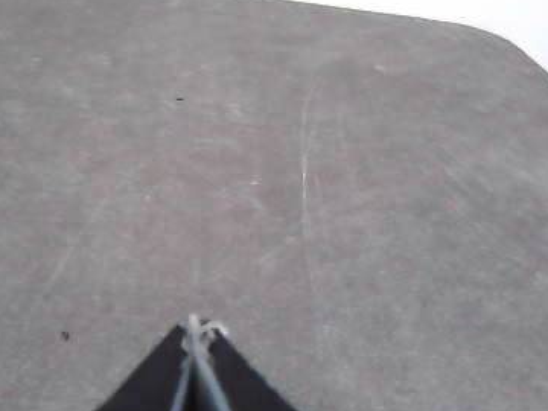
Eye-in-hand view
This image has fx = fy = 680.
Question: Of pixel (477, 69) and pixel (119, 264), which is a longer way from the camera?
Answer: pixel (477, 69)

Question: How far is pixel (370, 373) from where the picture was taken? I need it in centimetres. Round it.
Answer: 30

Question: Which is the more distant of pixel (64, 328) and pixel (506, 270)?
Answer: pixel (506, 270)

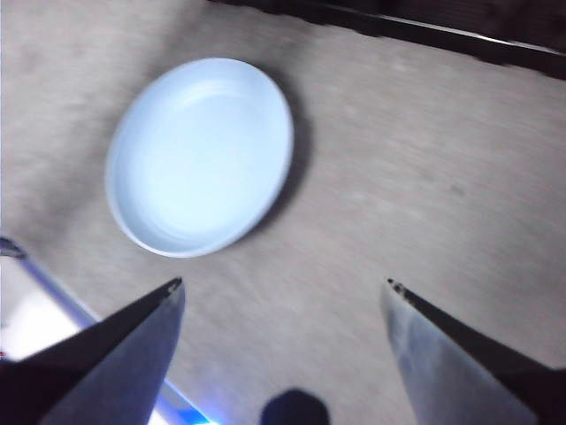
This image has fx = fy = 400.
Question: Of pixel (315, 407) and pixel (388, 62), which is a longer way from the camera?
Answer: pixel (388, 62)

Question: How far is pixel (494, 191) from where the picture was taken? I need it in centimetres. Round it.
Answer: 29

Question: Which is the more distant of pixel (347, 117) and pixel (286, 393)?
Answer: pixel (347, 117)

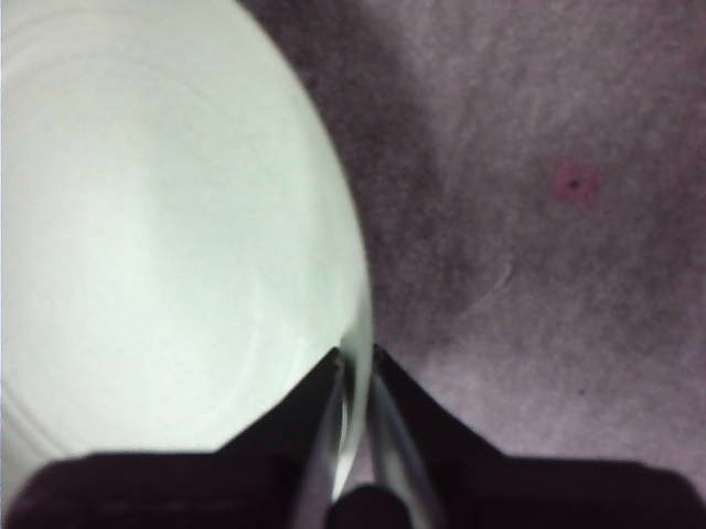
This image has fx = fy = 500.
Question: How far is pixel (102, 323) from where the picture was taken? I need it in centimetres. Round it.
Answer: 17

